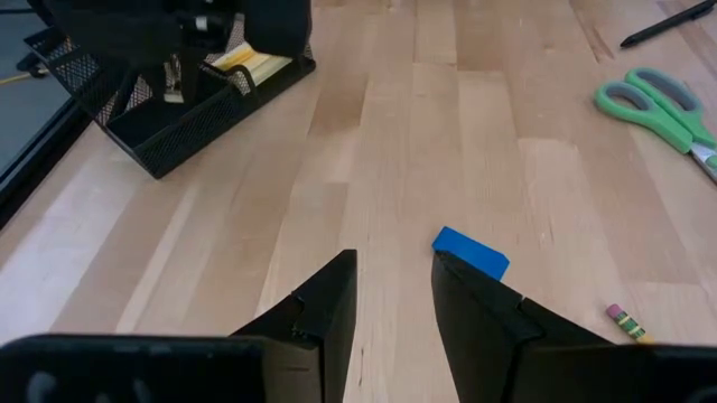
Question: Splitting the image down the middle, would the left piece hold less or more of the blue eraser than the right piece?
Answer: less

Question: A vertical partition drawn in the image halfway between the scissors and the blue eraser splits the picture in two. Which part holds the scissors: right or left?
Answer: right

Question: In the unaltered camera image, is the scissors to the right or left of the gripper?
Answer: right

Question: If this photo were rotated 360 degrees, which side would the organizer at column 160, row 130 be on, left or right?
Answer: left

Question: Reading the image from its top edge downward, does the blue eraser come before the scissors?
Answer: no

